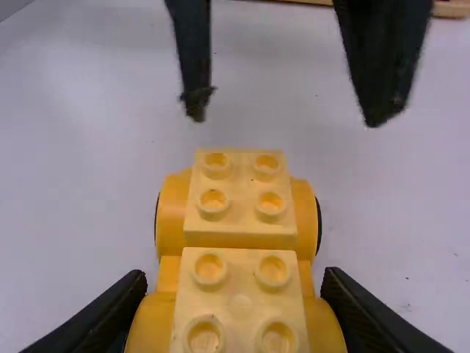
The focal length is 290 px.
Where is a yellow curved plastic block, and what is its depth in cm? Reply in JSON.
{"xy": [240, 301], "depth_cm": 6.9}
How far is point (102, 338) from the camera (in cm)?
6.4
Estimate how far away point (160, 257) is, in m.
0.094
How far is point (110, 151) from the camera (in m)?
0.157
